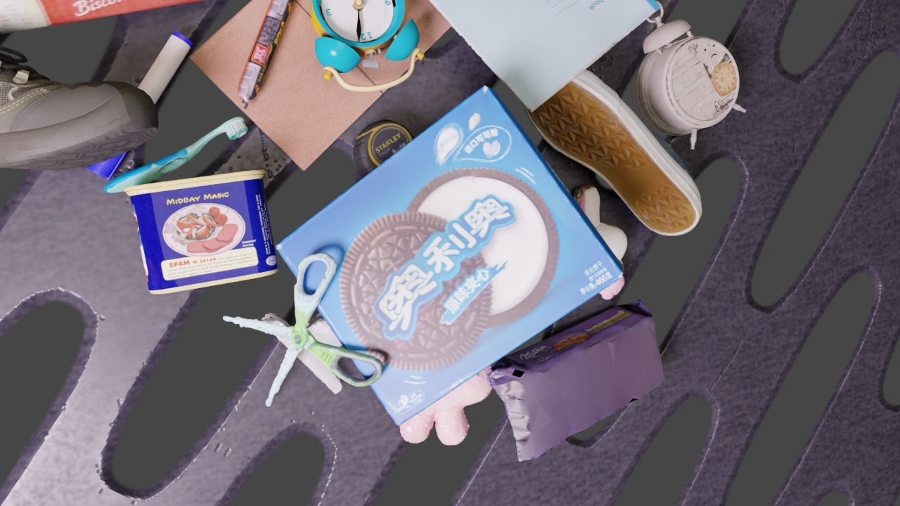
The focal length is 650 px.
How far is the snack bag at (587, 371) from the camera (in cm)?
66.0
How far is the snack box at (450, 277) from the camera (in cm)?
56.8
